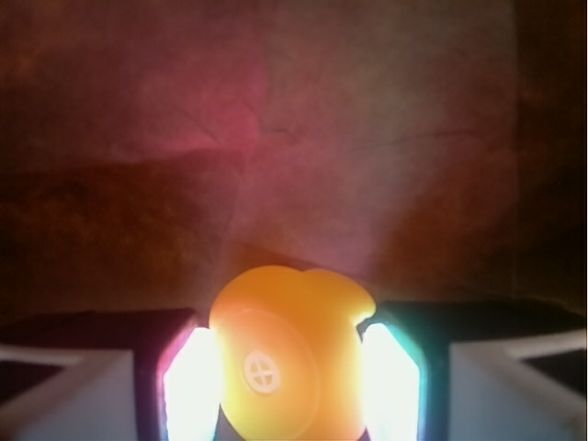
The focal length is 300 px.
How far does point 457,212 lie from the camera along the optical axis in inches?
3.31

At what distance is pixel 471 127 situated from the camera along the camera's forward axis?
8.1cm

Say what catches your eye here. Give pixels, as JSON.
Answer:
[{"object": "yellow duck", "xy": [292, 344]}]

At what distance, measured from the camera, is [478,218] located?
0.083 meters

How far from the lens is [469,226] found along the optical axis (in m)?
0.084
